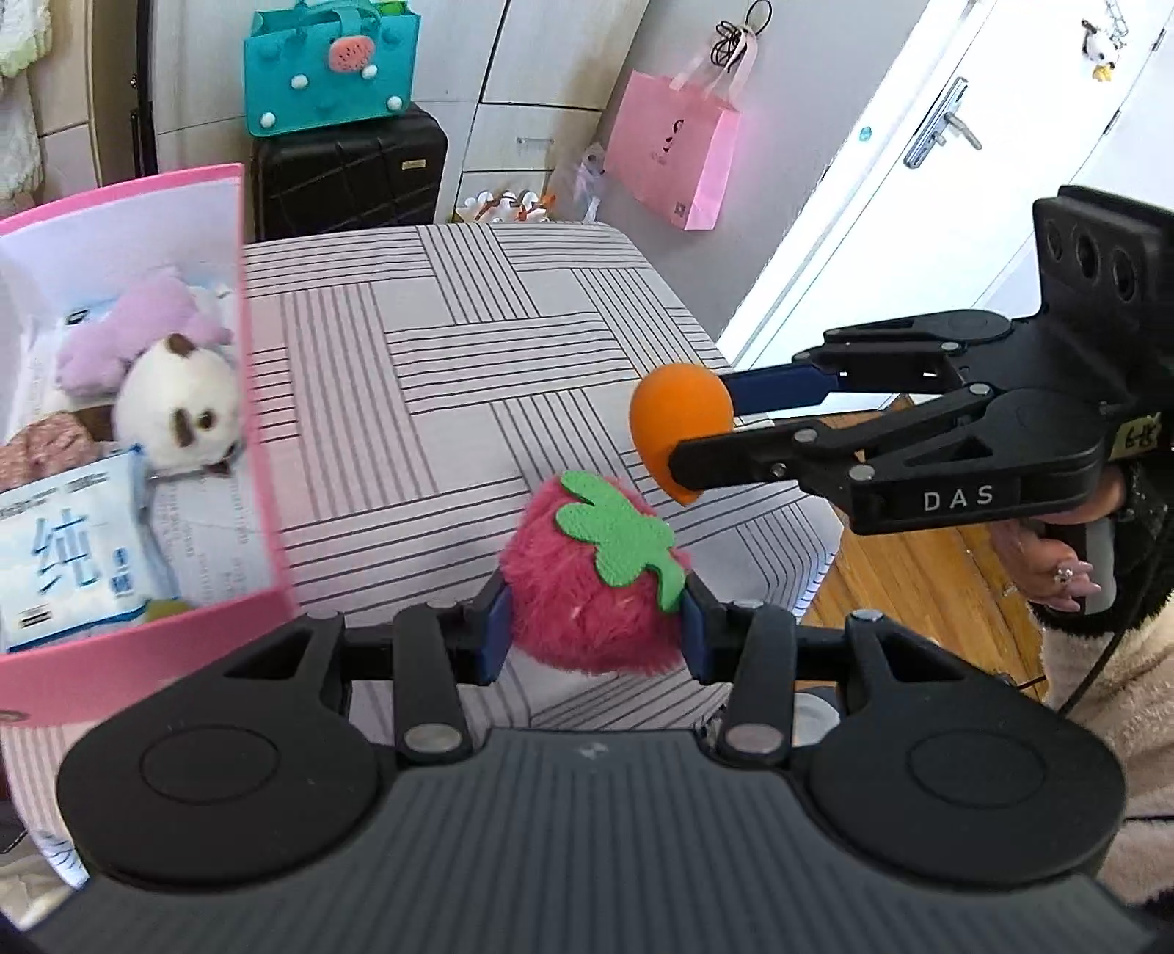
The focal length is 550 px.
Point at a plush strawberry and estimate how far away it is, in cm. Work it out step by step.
Location: (591, 587)
Endpoints: (500, 564), (684, 582)
Size in pixels = √((684 − 500)² + (582 − 564)²) = 185 px
True size ≈ 4.9 cm
Distance = focal length × true size / size in pixels = 550 × 4.9 / 185 = 14.6 cm
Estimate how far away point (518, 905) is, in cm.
3.4
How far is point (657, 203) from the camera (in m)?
1.01
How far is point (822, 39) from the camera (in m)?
0.67
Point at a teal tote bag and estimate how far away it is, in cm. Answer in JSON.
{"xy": [322, 70], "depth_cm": 63.1}
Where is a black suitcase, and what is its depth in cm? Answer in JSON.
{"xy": [348, 175], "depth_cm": 78.3}
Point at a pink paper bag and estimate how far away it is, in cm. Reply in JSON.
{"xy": [676, 169], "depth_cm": 94.9}
